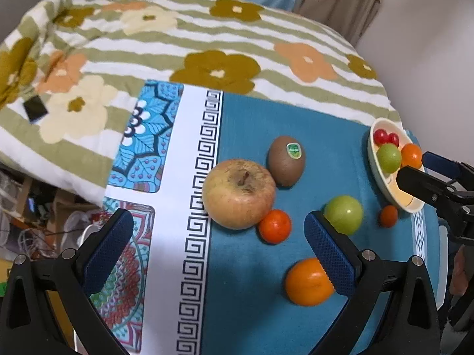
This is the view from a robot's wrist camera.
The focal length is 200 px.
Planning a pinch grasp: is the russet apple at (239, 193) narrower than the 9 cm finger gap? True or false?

True.

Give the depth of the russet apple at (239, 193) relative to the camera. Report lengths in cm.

17.6 cm.

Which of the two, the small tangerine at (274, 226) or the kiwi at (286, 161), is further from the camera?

The kiwi.

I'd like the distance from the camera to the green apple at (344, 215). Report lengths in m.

0.196 m.

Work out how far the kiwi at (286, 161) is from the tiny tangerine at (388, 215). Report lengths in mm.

202 mm.

